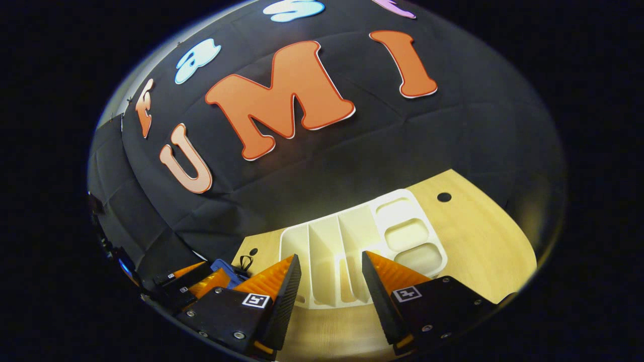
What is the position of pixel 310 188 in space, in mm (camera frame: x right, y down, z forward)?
(-44, 15, 559)

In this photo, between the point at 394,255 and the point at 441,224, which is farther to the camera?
the point at 441,224

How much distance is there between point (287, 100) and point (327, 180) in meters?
0.313

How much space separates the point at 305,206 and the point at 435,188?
0.505 meters

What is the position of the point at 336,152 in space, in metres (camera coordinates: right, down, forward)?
(0.038, -0.110, 0.465)

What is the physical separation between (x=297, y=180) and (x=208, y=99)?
44.3cm

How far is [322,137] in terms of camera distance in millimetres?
433

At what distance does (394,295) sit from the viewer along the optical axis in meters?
0.063

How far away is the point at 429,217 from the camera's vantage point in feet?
1.336

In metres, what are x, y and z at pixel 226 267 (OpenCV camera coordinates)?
(-0.384, 0.373, 0.472)

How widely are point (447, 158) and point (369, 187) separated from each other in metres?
0.337

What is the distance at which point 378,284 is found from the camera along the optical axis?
0.083 m

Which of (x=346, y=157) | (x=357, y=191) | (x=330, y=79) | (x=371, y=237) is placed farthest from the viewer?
(x=357, y=191)

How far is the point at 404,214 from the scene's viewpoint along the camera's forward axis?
0.960ft

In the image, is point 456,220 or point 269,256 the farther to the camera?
point 269,256

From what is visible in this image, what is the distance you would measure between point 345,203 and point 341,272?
11.65 inches

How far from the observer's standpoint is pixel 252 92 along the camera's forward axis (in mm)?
338

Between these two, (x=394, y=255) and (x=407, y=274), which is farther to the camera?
(x=394, y=255)

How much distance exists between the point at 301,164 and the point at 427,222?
39.0cm

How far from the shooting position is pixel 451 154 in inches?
17.58

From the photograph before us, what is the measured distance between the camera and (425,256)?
211mm

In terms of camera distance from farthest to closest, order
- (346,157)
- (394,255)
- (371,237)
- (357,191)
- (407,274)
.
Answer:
(357,191), (346,157), (371,237), (394,255), (407,274)

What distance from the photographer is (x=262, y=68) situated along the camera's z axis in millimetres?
296
